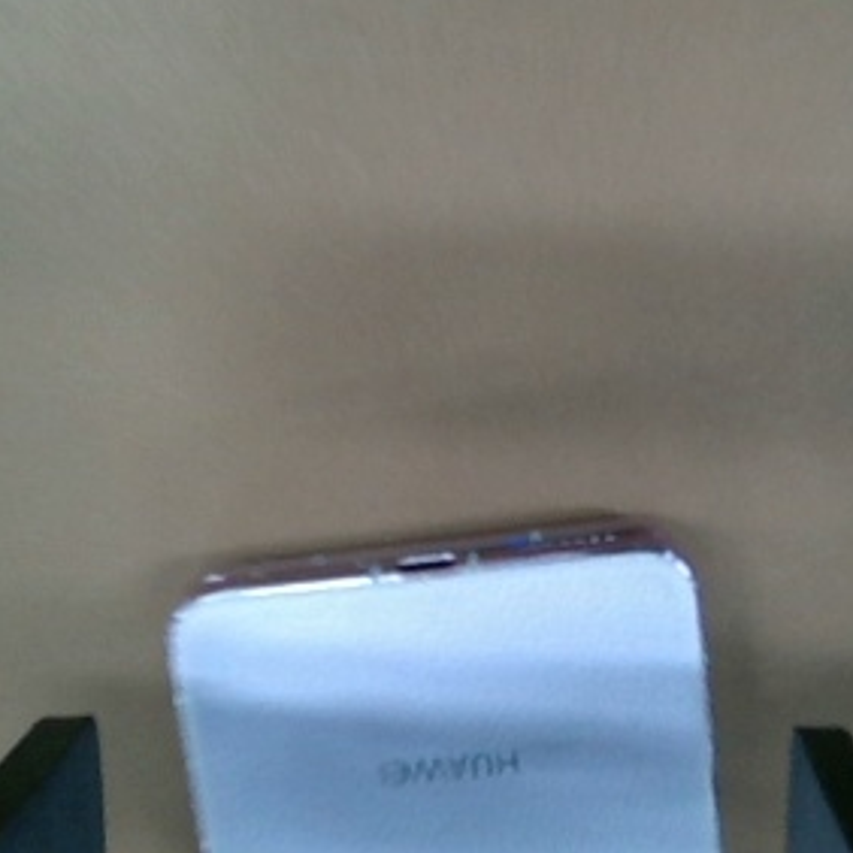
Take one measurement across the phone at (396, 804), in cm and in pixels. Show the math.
Physical span ~ 7.7 cm
Edges: (198, 821), (711, 779)
Span in the image = sqrt((711 - 198)**2 + (821 - 779)**2) = 515 px
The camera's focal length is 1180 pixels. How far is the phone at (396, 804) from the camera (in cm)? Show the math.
Depth = focal length * physical span / span in the image = 1180 * 7.7 / 515 = 17.6 cm
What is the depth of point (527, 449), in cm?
17.8
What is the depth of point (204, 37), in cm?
16.7
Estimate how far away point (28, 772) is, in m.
0.132
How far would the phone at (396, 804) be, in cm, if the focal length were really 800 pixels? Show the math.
Depth = focal length * physical span / span in the image = 800 * 7.7 / 515 = 12.0 cm
